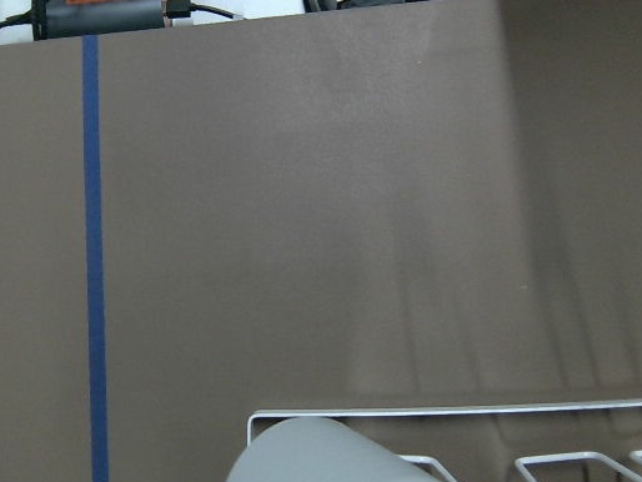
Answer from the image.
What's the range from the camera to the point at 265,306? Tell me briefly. The depth of the point at 265,306 is 13.1 in.
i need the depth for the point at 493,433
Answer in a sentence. The point at 493,433 has a depth from the camera of 12.7 in.
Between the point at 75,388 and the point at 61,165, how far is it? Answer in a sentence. The direct distance between the point at 61,165 and the point at 75,388 works out to 5.3 in.
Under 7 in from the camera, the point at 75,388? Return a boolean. False
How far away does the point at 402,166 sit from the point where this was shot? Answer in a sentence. The distance between the lens and the point at 402,166 is 13.6 in.
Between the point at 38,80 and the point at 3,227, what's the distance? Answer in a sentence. The actual distance between the point at 38,80 and the point at 3,227 is close to 3.7 in.
